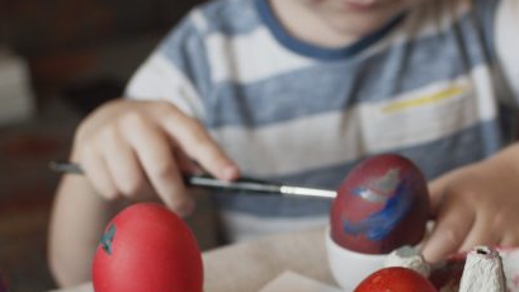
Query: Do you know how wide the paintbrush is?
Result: 0.5 cm, roughly.
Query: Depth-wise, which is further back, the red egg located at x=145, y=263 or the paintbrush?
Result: the paintbrush
